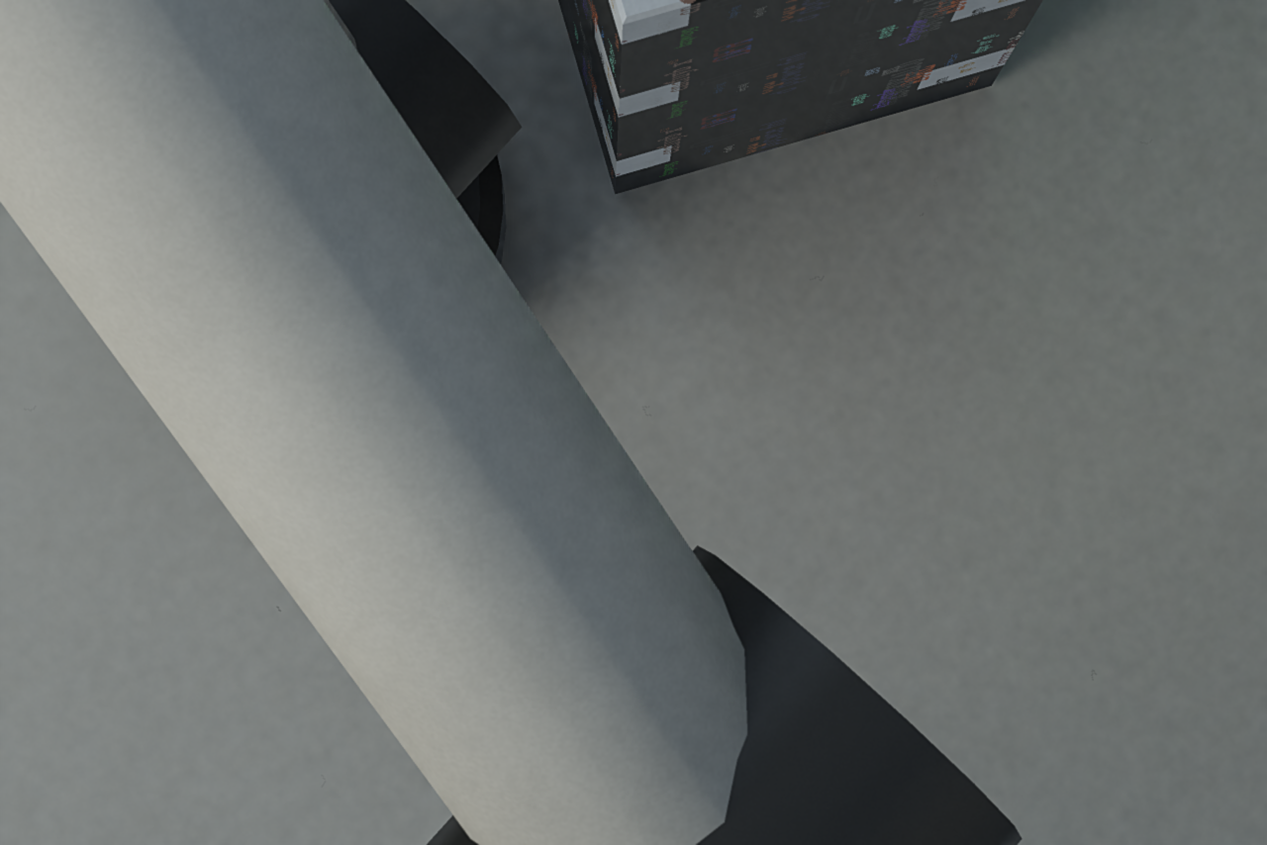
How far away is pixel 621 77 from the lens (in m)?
0.68

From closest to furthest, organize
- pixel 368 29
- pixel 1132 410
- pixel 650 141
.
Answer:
pixel 368 29 → pixel 650 141 → pixel 1132 410

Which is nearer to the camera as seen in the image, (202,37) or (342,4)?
(202,37)

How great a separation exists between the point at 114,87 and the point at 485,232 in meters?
0.31

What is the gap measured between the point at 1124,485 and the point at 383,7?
0.20 metres

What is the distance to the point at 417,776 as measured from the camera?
0.82m

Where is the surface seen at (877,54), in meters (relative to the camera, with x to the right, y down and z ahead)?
(0.041, -0.061, 0.740)

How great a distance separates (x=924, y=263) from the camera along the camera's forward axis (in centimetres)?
82.5

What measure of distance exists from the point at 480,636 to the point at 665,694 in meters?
0.03

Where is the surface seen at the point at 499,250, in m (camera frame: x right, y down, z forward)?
(-0.024, -0.031, 0.800)

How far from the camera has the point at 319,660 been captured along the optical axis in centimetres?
81.8

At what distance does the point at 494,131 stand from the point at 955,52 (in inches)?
3.72

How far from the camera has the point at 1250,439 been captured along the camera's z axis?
0.82 meters

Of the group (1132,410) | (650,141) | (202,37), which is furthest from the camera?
(1132,410)

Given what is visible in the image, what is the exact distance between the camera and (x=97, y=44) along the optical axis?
477mm

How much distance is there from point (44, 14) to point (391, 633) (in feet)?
0.30

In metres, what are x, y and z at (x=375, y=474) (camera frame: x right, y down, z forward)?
(-0.030, 0.006, 0.508)

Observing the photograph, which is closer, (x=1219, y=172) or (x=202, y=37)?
(x=202, y=37)

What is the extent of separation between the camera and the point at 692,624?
0.54 metres

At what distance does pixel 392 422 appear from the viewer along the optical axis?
19.93 inches

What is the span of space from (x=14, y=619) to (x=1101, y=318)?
209 mm

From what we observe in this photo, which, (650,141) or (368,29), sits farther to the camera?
(650,141)

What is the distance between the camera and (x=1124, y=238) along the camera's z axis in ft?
2.71
